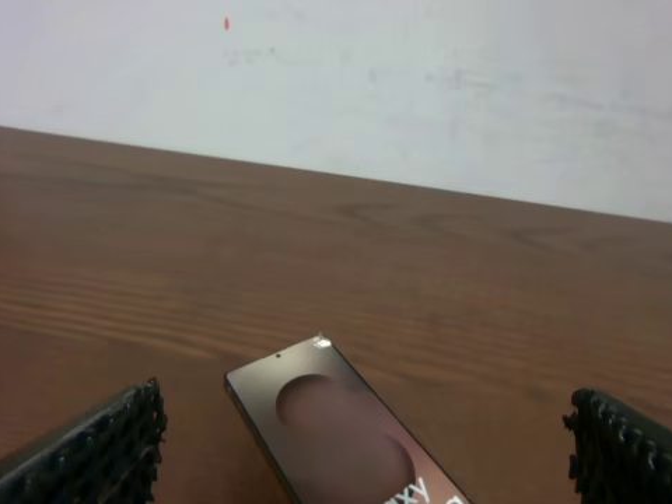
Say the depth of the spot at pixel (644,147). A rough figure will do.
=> 55 centimeters.
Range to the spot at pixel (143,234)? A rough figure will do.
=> 45 centimeters.
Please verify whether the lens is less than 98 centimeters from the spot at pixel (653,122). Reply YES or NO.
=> YES.
